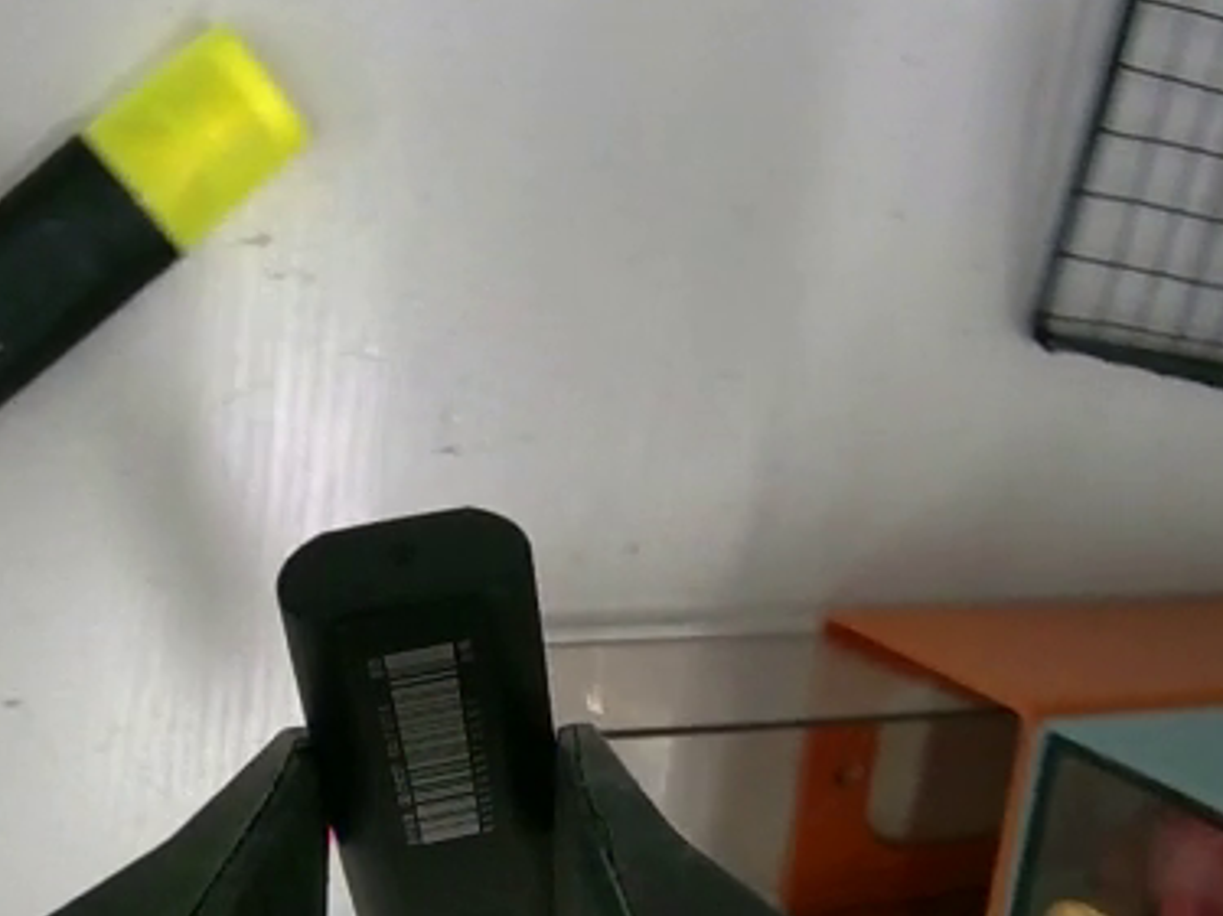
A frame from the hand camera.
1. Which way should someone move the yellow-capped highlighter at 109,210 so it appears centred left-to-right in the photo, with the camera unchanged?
right
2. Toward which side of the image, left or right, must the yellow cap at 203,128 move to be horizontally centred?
right
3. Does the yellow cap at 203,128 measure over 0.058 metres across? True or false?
false
